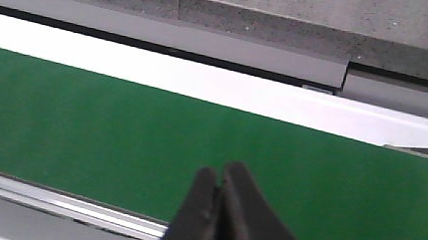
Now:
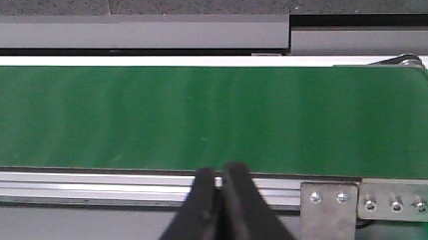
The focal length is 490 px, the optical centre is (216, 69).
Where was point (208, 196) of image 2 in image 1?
on the gripper
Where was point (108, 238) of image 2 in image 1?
out of view
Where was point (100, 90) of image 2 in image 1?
[160, 120]
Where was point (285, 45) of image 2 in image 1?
[338, 85]
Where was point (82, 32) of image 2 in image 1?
[146, 28]
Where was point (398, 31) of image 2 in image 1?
out of view
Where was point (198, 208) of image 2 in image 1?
on the gripper
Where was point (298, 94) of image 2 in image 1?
[345, 172]
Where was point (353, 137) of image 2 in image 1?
out of view
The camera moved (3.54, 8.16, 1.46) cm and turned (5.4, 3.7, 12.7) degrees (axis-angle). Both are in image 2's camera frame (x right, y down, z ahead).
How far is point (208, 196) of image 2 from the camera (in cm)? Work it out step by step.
In image 1: it moves with the camera, so can't triangulate
Estimated depth: about 9.6 cm
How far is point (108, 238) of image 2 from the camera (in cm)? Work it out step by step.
In image 1: out of view, so can't triangulate
Estimated depth: about 35.8 cm
